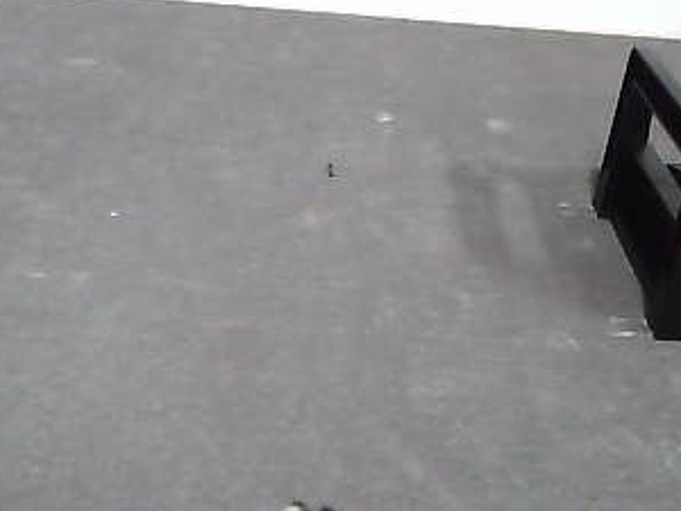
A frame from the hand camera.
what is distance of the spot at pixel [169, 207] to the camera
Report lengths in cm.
About 46.8 centimeters.

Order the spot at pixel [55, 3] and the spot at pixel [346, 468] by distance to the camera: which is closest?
The spot at pixel [346, 468].

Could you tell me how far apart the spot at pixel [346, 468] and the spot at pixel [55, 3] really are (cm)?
Straight line: 52.2 centimeters.

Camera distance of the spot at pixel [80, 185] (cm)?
I'd estimate 48.0 centimeters.

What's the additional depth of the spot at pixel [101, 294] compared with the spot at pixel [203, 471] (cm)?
Around 8.5 centimeters, I think.

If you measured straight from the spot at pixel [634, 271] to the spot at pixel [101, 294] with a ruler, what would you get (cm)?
My estimate is 22.6 centimeters.

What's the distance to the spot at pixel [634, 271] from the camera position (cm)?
I'd estimate 45.1 centimeters.

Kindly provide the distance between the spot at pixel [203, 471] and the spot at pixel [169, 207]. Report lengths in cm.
Approximately 18.2 centimeters.

